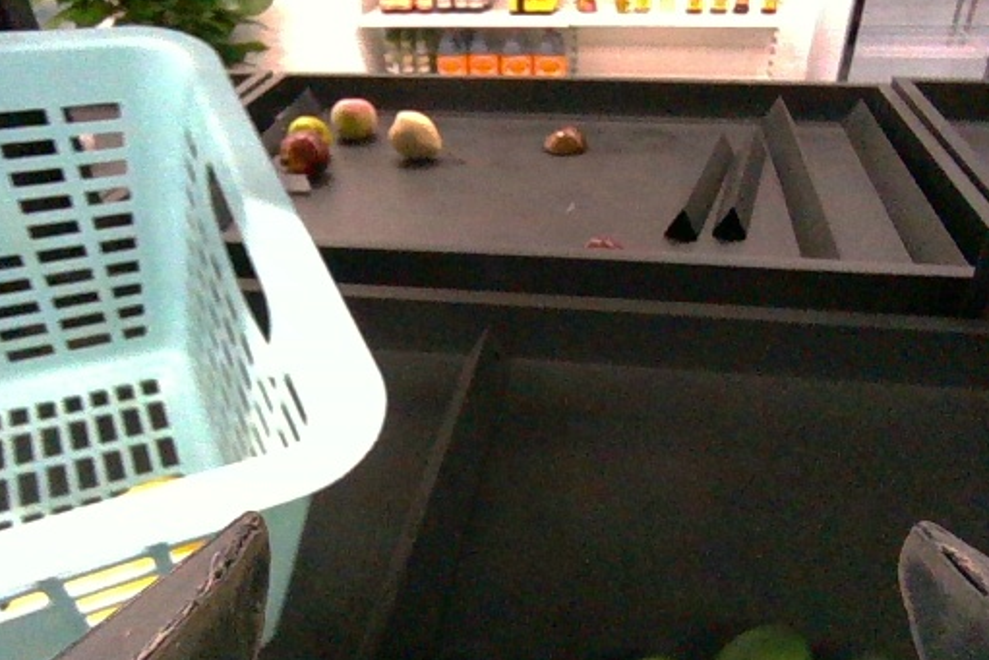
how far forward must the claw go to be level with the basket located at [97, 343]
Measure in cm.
approximately 31 cm

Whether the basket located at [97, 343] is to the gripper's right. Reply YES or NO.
NO

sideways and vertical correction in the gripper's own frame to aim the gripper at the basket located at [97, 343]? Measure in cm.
left 25 cm, down 14 cm

